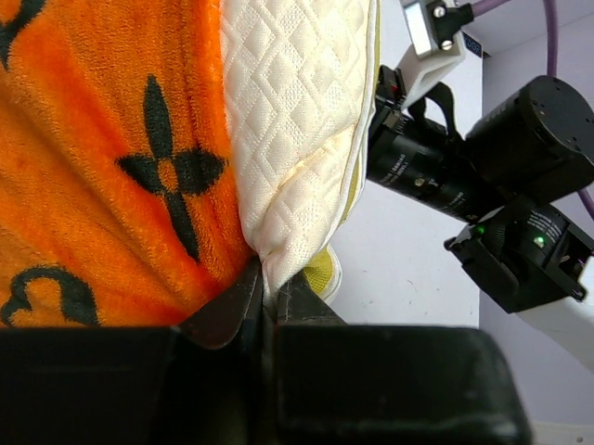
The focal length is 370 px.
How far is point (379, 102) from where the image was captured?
0.233m

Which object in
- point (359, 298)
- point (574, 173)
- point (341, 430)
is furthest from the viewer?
point (359, 298)

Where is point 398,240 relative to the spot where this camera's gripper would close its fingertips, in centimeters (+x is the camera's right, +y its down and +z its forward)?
(19.1, 1.0, 49.5)

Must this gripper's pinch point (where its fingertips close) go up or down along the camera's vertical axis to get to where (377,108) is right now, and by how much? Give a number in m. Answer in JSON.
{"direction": "up", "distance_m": 0.092}

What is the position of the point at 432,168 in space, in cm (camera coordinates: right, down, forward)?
(10.4, -4.3, 27.1)

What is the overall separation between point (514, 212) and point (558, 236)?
50 millimetres

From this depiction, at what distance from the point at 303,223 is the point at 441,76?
0.180m

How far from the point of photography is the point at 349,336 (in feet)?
0.114

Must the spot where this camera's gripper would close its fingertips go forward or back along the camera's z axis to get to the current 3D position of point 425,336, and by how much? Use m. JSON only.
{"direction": "back", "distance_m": 0.115}

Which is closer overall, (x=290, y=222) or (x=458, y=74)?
(x=290, y=222)

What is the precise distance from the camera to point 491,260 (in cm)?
27.4

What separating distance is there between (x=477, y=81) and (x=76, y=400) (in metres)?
0.971

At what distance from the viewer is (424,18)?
0.217m

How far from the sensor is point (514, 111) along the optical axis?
0.227 m

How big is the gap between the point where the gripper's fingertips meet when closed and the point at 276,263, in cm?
3.1

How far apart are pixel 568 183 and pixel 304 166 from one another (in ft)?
0.658

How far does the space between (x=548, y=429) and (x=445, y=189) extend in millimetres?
347

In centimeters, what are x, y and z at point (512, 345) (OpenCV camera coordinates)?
(46.6, 25.6, 77.2)

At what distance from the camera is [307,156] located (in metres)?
0.134

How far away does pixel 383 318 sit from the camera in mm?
616

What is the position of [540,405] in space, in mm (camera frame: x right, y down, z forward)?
(494, 362, 727)

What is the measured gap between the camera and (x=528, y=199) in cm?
25.5

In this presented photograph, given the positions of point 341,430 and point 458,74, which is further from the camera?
point 458,74

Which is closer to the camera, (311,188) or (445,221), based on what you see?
(311,188)

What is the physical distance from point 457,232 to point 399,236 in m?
0.182

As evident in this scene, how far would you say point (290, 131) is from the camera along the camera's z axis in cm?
12.9

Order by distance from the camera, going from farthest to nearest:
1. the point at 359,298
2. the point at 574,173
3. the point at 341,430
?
the point at 359,298, the point at 574,173, the point at 341,430
